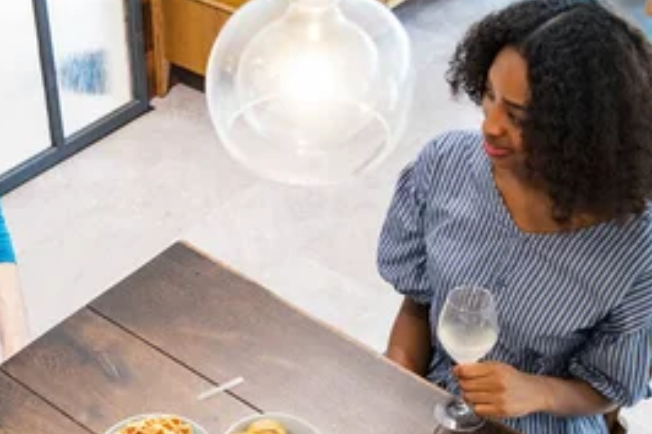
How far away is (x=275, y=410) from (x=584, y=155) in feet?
1.95

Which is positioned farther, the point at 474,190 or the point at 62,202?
the point at 62,202

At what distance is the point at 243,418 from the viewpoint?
163 centimetres

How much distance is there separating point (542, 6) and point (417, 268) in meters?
0.50

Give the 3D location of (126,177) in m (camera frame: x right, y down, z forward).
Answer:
(-0.66, -0.13, 3.50)

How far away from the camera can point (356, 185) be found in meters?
3.47

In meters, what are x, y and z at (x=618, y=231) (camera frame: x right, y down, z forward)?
(0.44, 0.02, 1.70)

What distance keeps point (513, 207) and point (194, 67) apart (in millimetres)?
2258

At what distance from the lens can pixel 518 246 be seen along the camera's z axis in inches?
69.0

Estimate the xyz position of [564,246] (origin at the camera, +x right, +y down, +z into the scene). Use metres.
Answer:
(0.37, 0.05, 1.72)

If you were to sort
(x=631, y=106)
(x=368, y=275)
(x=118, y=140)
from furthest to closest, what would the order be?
(x=118, y=140) > (x=368, y=275) > (x=631, y=106)

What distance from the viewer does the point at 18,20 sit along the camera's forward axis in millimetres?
3231

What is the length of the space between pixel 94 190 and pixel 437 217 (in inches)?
72.6

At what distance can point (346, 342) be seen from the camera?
1798 mm

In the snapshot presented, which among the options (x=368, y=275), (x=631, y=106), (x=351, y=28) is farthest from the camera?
(x=368, y=275)

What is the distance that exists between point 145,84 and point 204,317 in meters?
2.13

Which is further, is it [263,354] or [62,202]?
[62,202]

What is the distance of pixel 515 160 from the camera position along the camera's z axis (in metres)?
1.68

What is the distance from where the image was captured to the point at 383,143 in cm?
115

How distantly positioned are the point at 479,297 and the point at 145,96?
2500 mm

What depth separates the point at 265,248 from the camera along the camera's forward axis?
3.20 metres

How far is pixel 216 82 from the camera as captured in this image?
111cm

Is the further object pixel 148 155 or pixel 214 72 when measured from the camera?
pixel 148 155
